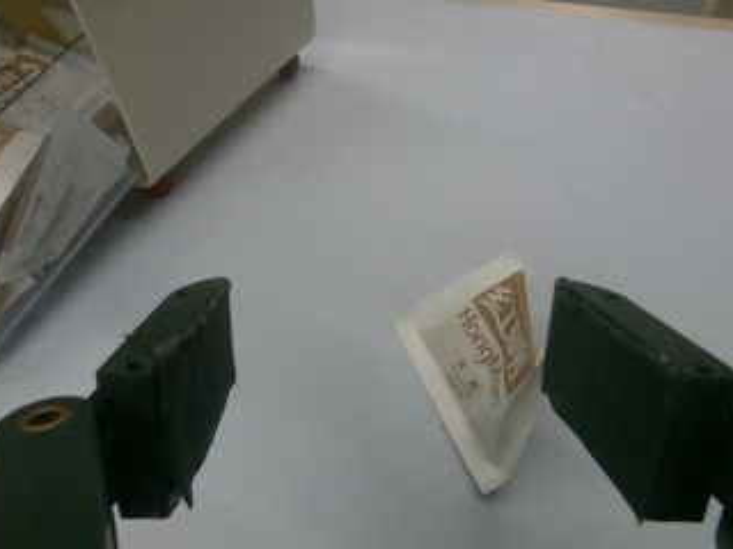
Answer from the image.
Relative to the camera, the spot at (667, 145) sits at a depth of 24.9 cm.
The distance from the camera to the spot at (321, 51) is 32.5 cm.
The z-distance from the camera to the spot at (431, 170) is 24.0 cm.
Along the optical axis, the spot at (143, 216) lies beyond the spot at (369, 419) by 6.6 cm.
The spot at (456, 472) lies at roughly 14.7 cm from the camera.
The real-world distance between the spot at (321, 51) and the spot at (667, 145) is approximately 21.0 cm.
